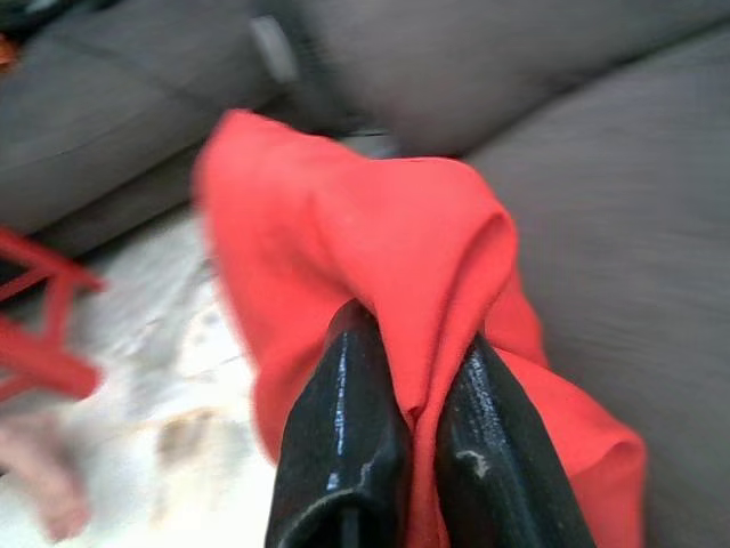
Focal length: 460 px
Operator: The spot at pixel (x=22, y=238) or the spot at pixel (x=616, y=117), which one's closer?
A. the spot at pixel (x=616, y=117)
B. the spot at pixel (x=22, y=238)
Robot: A.
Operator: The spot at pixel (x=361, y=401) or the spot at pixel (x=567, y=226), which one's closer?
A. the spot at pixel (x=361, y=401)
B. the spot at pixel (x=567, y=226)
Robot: A.
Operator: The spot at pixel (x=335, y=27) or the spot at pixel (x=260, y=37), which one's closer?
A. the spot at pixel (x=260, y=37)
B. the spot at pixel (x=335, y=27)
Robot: B.
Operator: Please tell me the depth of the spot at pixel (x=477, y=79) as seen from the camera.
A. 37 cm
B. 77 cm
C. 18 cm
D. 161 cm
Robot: A.
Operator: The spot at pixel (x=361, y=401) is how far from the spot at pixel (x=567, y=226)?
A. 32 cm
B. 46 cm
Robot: A.
